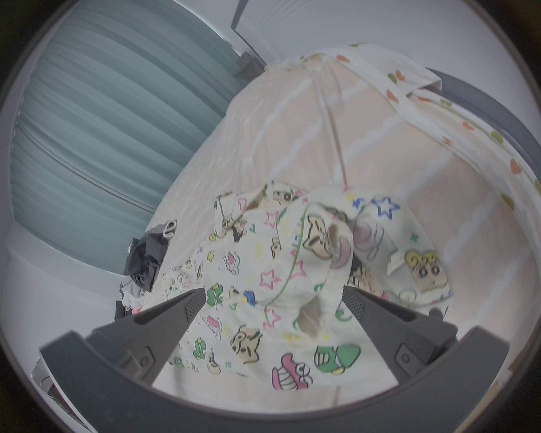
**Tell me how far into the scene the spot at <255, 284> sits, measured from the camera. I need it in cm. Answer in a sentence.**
It's roughly 19.1 cm from the lens.

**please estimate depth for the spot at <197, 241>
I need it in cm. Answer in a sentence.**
It's roughly 38.5 cm from the lens.

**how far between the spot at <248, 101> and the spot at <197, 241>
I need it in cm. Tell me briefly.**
Around 42.9 cm.

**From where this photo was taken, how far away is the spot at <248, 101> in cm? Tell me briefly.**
35.1 cm.

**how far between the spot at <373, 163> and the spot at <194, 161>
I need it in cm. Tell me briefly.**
Around 102.8 cm, point to point.

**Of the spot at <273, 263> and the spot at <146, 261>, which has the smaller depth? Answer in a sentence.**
The spot at <273, 263> is closest.

